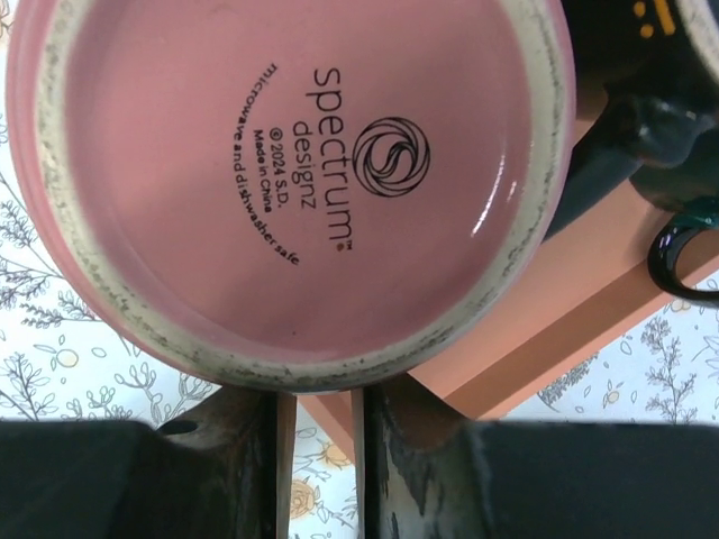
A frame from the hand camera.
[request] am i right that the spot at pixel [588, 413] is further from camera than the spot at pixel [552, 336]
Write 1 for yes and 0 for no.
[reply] 1
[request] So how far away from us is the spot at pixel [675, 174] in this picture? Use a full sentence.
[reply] Relative to the camera, the spot at pixel [675, 174] sits at a depth of 19.8 centimeters.
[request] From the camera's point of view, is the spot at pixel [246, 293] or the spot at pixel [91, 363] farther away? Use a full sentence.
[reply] Depth comparison of the spot at pixel [91, 363] and the spot at pixel [246, 293]: the farther is the spot at pixel [91, 363].
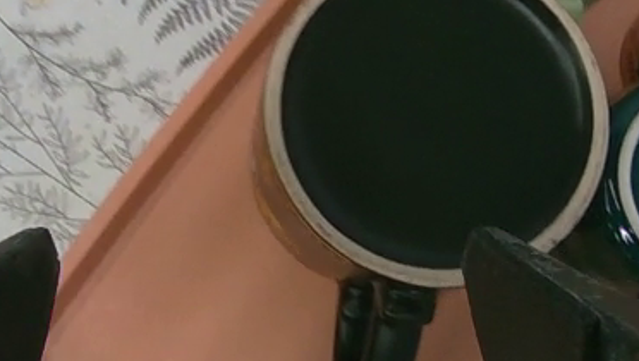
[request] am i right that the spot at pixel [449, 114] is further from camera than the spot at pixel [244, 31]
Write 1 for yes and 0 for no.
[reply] 0
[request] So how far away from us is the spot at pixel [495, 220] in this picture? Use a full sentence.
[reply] Relative to the camera, the spot at pixel [495, 220] sits at a depth of 21.7 centimeters.
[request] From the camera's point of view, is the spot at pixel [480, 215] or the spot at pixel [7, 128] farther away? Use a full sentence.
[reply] Depth comparison of the spot at pixel [7, 128] and the spot at pixel [480, 215]: the farther is the spot at pixel [7, 128].
